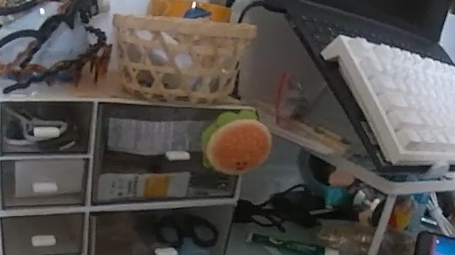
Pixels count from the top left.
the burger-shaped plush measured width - 6.2cm
